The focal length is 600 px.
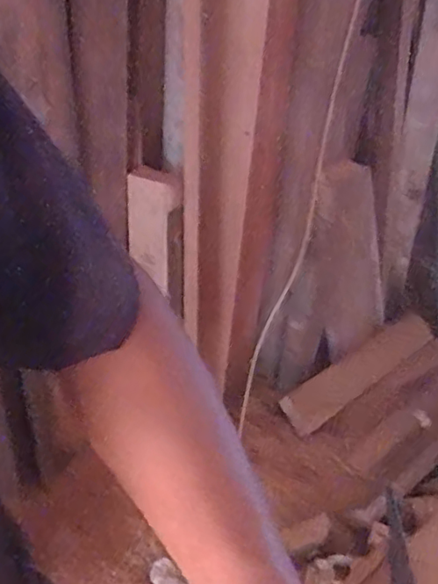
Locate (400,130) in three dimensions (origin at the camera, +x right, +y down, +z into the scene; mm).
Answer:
(409, -364, 1329)

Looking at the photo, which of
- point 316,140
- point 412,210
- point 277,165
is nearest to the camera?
point 316,140

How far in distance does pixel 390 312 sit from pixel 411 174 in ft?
1.36

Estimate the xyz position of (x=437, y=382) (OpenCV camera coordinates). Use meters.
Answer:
(0.573, 0.236, 1.577)

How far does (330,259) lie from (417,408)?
1.418 ft

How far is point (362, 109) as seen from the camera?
3.983ft

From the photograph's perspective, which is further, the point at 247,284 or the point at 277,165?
the point at 247,284

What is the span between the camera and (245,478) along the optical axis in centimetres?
31.0

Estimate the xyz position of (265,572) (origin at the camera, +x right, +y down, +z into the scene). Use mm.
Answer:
(21, 128, 280)

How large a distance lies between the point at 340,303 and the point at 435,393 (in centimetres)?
33.8

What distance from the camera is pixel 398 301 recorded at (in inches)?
67.66

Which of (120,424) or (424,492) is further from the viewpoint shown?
(424,492)

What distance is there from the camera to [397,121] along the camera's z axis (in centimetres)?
125.3

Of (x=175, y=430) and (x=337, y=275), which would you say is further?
(x=337, y=275)

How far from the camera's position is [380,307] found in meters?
1.69

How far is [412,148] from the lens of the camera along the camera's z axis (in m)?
1.46

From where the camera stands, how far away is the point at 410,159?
1469 millimetres

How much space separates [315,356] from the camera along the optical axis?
1.57 metres

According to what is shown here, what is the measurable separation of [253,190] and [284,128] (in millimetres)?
156

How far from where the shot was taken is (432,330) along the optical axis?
1.66 meters

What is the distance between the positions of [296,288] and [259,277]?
0.27m

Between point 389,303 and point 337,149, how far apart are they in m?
0.57

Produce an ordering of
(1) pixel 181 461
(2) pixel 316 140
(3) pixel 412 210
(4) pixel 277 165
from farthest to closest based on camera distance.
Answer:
1. (3) pixel 412 210
2. (4) pixel 277 165
3. (2) pixel 316 140
4. (1) pixel 181 461
